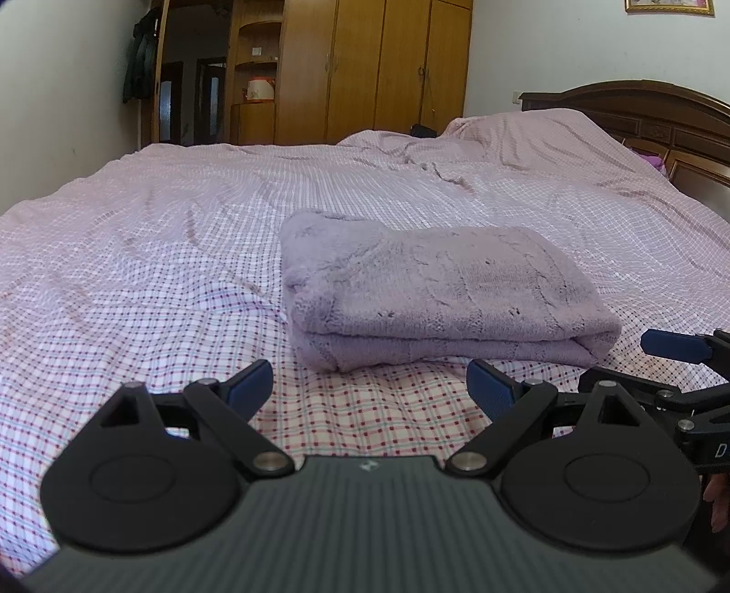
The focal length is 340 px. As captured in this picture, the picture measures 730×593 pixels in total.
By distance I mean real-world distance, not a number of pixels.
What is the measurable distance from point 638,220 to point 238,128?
3067 mm

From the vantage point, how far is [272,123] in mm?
2650

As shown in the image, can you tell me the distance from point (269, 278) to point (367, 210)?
27.2 centimetres

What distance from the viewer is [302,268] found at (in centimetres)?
20.2

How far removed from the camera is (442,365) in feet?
0.692

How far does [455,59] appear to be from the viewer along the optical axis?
2746 mm

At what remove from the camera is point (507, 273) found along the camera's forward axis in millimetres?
221

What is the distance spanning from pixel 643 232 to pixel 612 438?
841 mm

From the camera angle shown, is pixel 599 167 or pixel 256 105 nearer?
pixel 599 167

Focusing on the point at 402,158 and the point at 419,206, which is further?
the point at 402,158

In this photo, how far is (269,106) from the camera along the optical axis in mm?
2579

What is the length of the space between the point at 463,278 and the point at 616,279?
0.363 metres

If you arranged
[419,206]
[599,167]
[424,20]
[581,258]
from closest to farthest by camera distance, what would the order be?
[581,258]
[419,206]
[599,167]
[424,20]

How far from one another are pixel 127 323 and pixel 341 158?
38.53 inches

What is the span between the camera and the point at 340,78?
2.556 meters

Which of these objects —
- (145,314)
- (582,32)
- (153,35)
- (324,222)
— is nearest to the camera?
(145,314)

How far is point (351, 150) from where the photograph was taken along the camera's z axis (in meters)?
1.312

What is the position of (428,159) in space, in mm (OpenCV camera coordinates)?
(208, -472, 1196)

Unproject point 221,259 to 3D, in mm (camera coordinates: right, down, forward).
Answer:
(-162, -29, 338)

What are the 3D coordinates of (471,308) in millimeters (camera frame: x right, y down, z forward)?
(58, 13, 192)

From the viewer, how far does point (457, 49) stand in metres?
2.696

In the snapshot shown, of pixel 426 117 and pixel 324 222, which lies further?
pixel 426 117

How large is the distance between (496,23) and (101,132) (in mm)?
3517
